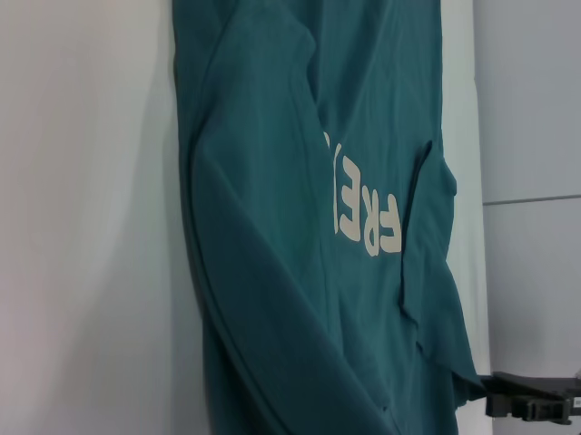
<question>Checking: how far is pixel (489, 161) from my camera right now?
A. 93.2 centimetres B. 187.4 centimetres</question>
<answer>A.</answer>
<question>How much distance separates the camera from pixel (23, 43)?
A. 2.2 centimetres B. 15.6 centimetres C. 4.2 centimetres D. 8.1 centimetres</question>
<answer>B.</answer>
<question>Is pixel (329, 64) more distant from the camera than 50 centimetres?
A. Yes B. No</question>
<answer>B.</answer>
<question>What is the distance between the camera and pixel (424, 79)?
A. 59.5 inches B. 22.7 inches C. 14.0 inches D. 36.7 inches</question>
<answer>B.</answer>
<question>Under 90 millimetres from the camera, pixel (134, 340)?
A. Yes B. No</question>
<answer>B.</answer>
